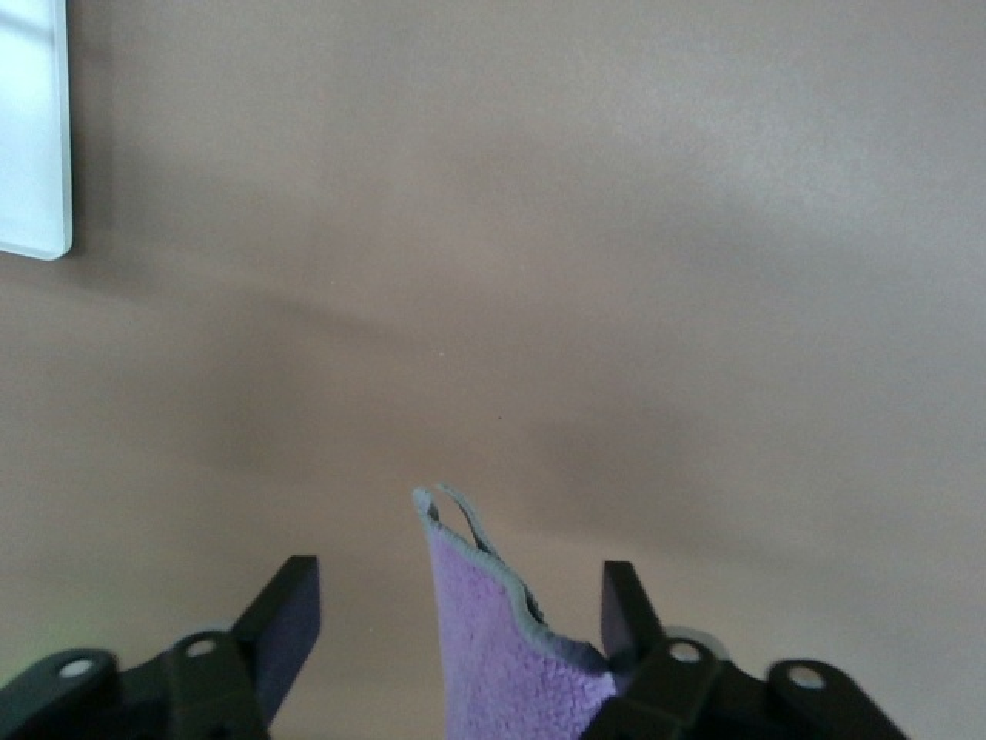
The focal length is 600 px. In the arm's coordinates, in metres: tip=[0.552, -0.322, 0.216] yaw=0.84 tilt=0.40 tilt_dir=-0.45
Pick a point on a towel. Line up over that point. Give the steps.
Towel: pixel (521, 682)
Spot straight below the gripper: (436, 316)
Offset right in the image ≈ 0.014 m
Offset up in the image ≈ -0.013 m
Image right, in the arm's axes = (cos(yaw), sin(yaw)) = (cos(0.84), sin(0.84)) = (0.667, 0.745)
Image up, in the arm's axes = (-sin(yaw), cos(yaw)) = (-0.745, 0.667)
Move = offset right · image right + offset up · image up = 0.014 · (0.667, 0.745) + (-0.013) · (-0.745, 0.667) = (0.019, 0.002) m
Target = tip + move = (0.552, -0.322) + (0.019, 0.002) = (0.571, -0.320) m
Length of the move = √(0.019² + 0.002²) = 0.019 m
Lined up already (within 0.02 m)? 0.019 < 0.02, so yes
